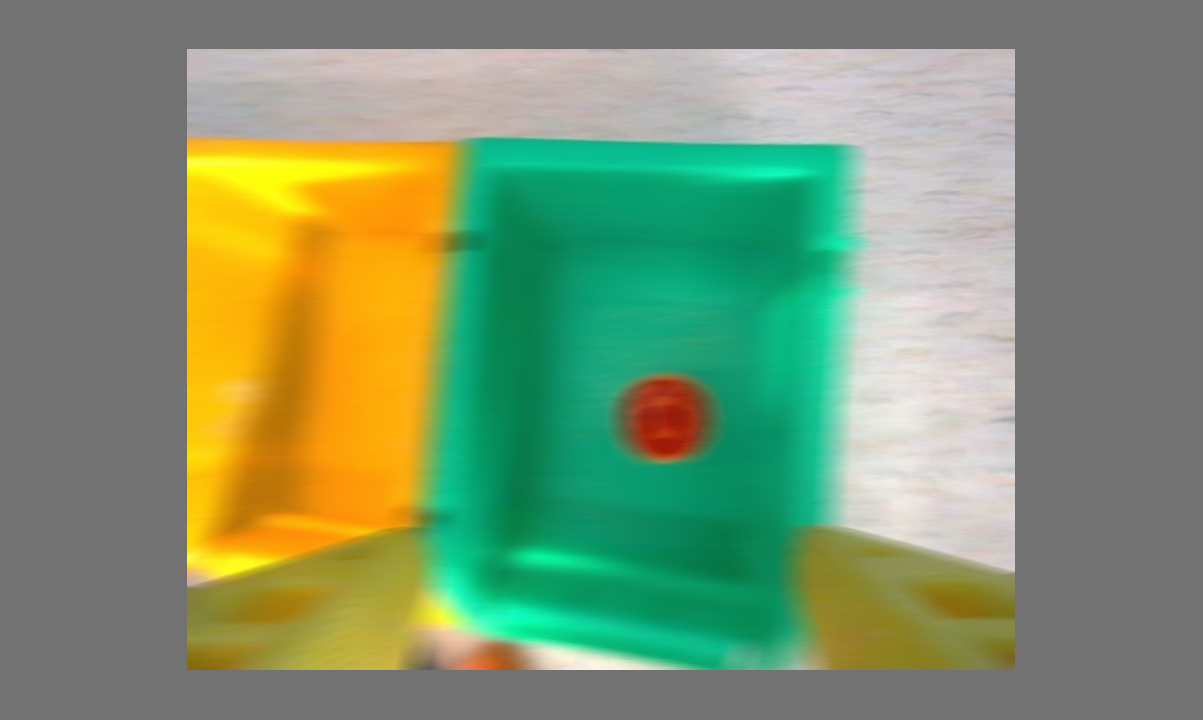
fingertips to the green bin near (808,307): 5.9 centimetres right / 2.2 centimetres up / 7.2 centimetres forward
